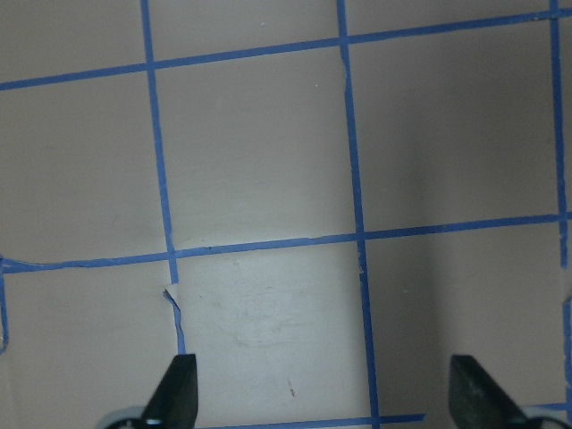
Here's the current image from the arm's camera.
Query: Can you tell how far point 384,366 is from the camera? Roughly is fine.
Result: 53 centimeters
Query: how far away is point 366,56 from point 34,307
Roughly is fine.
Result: 54 centimeters
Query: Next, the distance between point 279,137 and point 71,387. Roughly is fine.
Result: 44 centimeters
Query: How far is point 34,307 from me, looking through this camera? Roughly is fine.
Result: 55 centimeters
